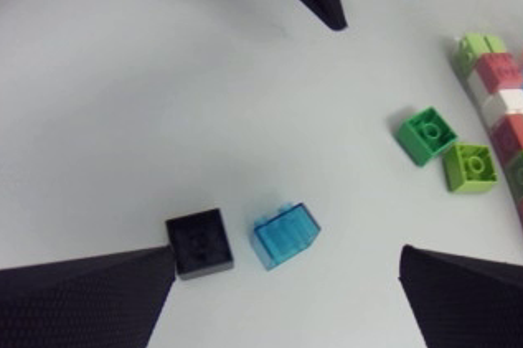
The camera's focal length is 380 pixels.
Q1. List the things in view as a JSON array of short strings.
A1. ["black brick", "translucent blue brick", "green brick", "lime-green brick", "row of multicoloured bricks", "dark gripper fingers", "pale surface"]

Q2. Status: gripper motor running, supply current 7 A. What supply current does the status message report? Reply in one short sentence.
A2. The supply current is 7 A.

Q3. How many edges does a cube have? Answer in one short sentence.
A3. A cube has 12 edges.

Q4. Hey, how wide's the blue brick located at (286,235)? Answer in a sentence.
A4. The physical width of the blue brick located at (286,235) comes out to 2.4 cm.

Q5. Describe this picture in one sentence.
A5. Several toy building bricks, some loose and some joined in a row, lie on a pale surface, with dark gripper fingers reaching in from the edges.

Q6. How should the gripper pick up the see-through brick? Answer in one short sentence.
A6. Line the fingers up with two opposite sides of it and close gently.

